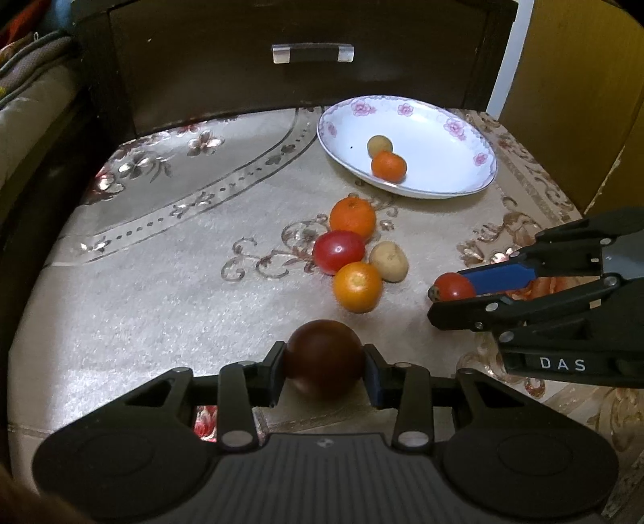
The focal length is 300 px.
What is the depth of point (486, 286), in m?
0.172
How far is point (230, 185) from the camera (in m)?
0.257
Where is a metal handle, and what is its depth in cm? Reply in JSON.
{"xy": [312, 51], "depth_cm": 25.6}
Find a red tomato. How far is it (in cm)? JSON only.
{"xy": [336, 250], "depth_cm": 19.2}
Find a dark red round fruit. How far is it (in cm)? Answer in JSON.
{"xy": [323, 355], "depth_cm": 12.6}
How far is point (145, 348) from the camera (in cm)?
16.8
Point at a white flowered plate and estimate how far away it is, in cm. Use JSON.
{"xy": [450, 161], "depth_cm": 28.1}
